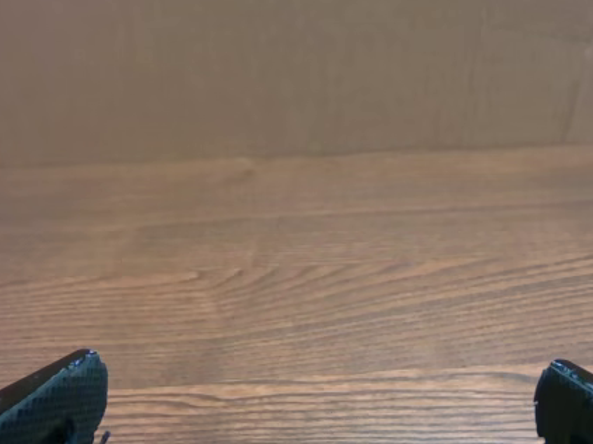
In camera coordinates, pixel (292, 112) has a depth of 580 mm.
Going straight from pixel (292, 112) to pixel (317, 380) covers 375 mm.
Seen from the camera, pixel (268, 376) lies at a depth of 301 mm.
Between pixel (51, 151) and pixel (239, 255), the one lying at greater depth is pixel (51, 151).
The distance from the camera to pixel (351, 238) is 432 mm.
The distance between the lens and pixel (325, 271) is 392 mm.
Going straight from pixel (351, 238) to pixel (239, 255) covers 106 mm.
